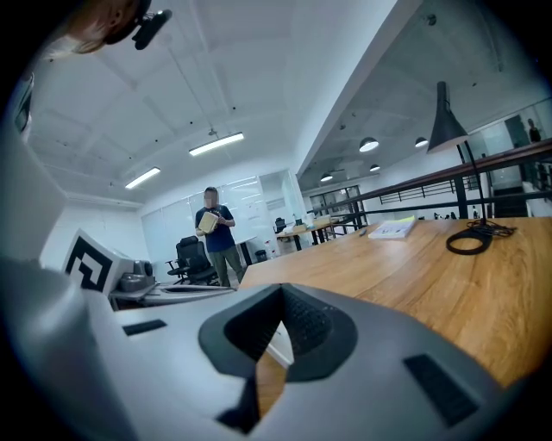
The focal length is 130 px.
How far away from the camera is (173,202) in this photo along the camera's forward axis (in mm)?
3458

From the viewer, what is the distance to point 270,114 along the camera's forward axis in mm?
2583

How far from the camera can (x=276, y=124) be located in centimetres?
306.7

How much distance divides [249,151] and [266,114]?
48.61 inches

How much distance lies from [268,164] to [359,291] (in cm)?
387.8

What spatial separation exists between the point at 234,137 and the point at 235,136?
3.1cm

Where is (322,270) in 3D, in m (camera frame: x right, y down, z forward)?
(0.171, 0.193, 0.470)

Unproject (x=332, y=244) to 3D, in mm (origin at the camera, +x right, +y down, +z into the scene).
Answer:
(331, 147, 749)

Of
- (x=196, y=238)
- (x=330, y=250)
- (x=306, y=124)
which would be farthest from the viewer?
(x=196, y=238)

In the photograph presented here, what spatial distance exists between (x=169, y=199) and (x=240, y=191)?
240.4 centimetres

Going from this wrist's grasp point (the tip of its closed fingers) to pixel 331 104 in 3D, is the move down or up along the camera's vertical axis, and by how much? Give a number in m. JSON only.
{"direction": "up", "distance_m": 1.498}

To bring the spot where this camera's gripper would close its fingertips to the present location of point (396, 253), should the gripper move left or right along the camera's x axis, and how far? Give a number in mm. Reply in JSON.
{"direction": "right", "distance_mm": 427}

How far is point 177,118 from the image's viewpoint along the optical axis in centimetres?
204.4

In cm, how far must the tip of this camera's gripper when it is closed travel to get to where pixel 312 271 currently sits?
42.8

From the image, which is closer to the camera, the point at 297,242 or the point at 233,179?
the point at 297,242

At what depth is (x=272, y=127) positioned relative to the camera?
10.420 feet

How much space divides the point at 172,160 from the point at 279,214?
14.510 feet

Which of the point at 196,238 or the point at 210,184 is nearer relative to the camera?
the point at 196,238

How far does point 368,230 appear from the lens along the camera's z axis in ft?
2.51

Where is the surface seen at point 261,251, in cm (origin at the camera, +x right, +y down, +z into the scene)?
(-44.0, 85.5, 350.1)

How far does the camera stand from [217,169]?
354.6 centimetres

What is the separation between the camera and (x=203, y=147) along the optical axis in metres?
2.29

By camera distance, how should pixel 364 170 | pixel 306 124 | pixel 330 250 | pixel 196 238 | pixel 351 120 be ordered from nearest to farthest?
1. pixel 330 250
2. pixel 306 124
3. pixel 196 238
4. pixel 351 120
5. pixel 364 170

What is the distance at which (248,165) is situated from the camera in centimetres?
361.6

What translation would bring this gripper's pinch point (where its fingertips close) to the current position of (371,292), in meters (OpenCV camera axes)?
(0.233, 0.123, 0.145)

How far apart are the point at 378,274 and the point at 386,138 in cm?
672.9

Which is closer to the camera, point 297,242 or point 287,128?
point 297,242
